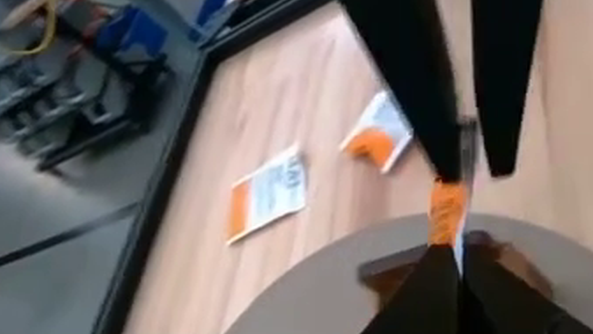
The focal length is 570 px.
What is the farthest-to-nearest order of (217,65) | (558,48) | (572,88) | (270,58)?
(217,65), (270,58), (558,48), (572,88)

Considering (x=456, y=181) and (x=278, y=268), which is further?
(x=278, y=268)

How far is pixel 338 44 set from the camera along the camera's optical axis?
53.9cm

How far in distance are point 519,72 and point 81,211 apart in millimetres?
3221

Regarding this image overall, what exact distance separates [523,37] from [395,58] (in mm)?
19

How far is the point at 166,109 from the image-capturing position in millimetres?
3089

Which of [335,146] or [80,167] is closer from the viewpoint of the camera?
[335,146]

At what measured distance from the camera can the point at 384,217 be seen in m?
0.375

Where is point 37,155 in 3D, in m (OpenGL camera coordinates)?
(-1.397, 0.060, -3.448)

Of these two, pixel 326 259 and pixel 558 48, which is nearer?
pixel 558 48

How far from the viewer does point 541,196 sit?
29.8 centimetres

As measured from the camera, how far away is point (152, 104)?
3.188 metres

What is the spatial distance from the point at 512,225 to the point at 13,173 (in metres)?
4.401

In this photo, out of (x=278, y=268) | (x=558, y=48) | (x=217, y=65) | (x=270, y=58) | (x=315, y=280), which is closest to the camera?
(x=558, y=48)

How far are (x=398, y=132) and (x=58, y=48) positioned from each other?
277.7 centimetres

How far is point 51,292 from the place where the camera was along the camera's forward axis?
2813 millimetres

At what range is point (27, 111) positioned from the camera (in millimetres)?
3173

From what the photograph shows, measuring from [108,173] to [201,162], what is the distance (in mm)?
2696

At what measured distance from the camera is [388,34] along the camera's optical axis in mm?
83

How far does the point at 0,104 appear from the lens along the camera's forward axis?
3083 millimetres

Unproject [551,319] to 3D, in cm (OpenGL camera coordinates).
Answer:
(3.2, -2.0, -6.8)

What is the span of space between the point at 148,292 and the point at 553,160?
0.370 meters

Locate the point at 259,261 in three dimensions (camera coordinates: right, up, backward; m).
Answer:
(-0.026, -0.071, -0.443)
